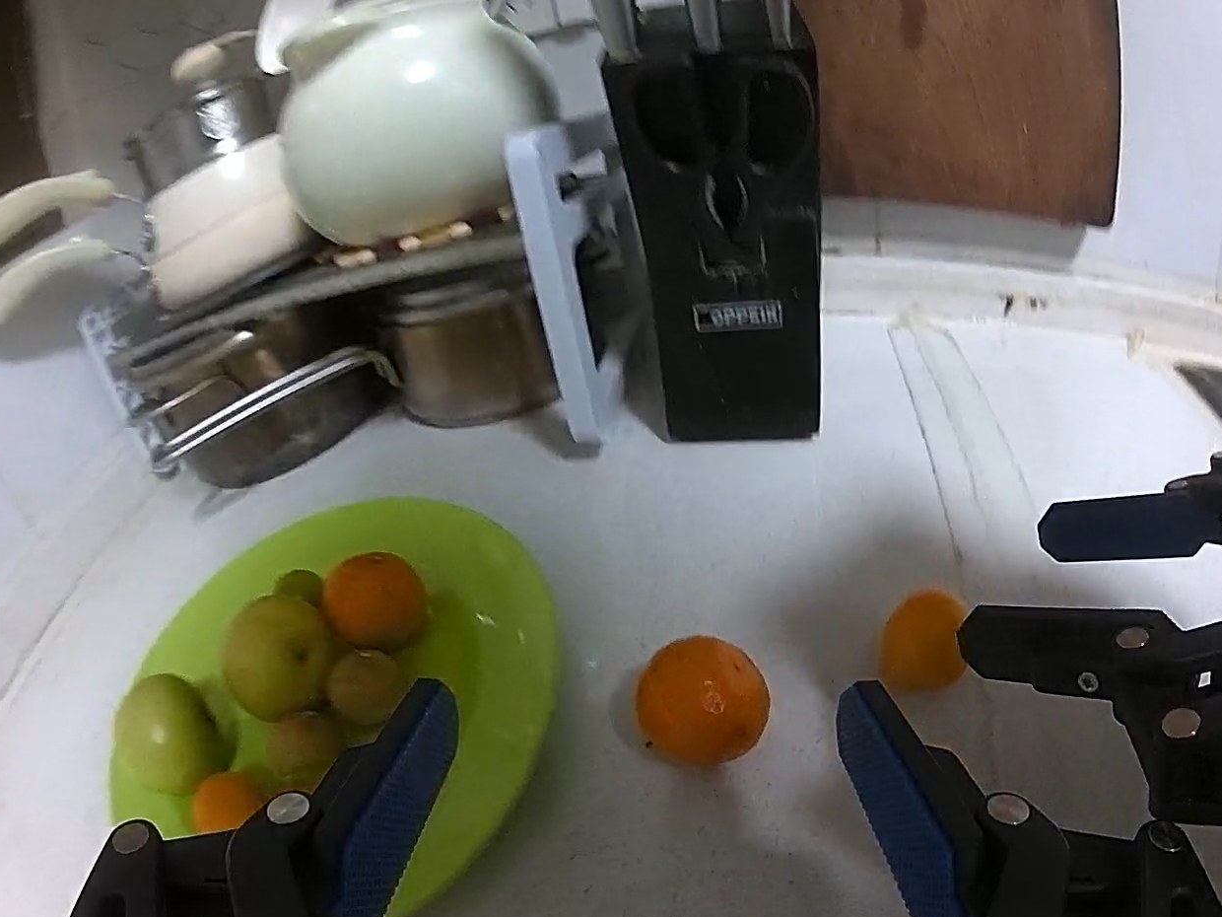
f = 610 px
Q1. Suppose a light puff of air blows the black knife block seen at (715, 136) slightly toward the camera's left. Do the black knife block seen at (715, 136) and the green apple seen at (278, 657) end up further apart or closer together?
A1. closer together

Q2. With x set to the orange seen at (700, 692)'s center column, would img[:, :x] contain the green apple's center?
A2. yes

